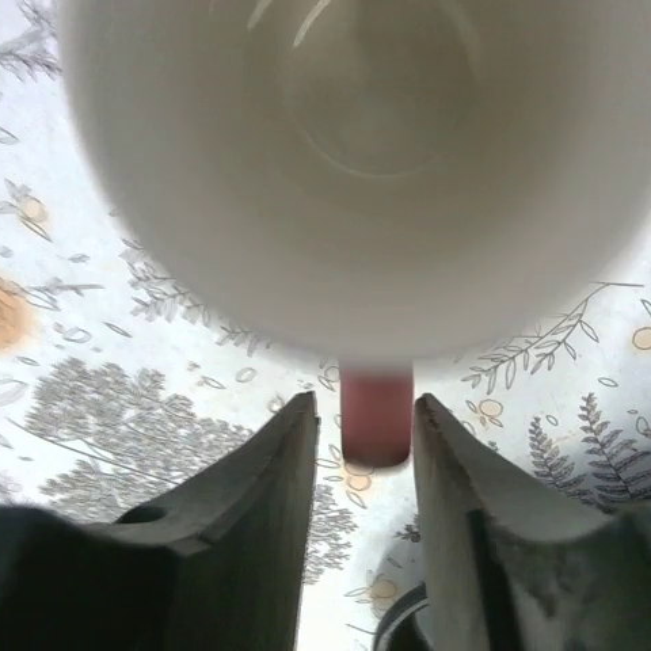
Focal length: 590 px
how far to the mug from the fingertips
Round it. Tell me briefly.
Around 3 inches, I'd say.
